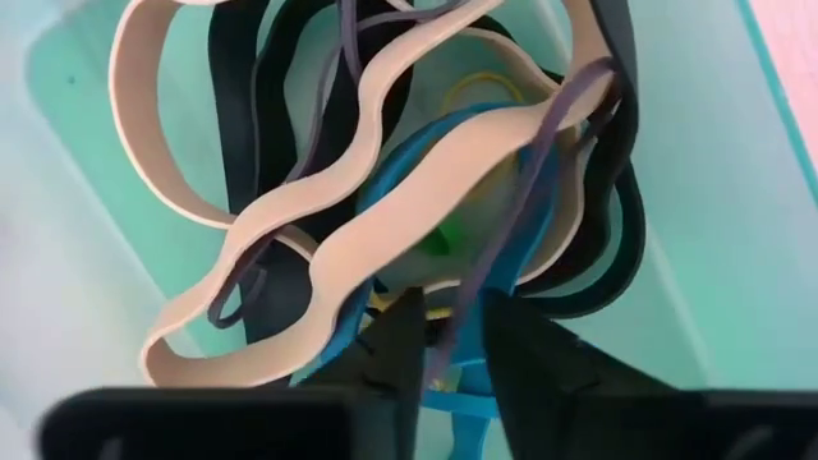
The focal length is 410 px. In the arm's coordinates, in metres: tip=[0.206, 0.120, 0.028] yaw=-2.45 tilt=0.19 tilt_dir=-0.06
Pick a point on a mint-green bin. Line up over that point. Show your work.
Mint-green bin: pixel (711, 321)
Going straight down, the gripper lands at: (452, 288)
Gap right in the picture ~ 0.087 m
Gap up in the picture ~ -0.017 m
Picture right, in the arm's axes = (cos(yaw), sin(yaw)) = (cos(-2.45), sin(-2.45)) = (-0.770, -0.638)
Picture up, in the arm's axes = (-sin(yaw), cos(yaw)) = (0.638, -0.770)
Move = gap right * picture right + gap up * picture up = 0.087 * (-0.770, -0.638) + (-0.017) * (0.638, -0.770) = (-0.078, -0.042) m
New position = tip + move = (0.206, 0.120) + (-0.078, -0.042) = (0.128, 0.078) m
Distance to move = sqrt((-0.078)**2 + (-0.042)**2) = 0.089 m
Already lined up (within 0.02 m)? 0.089 >= 0.02, so no
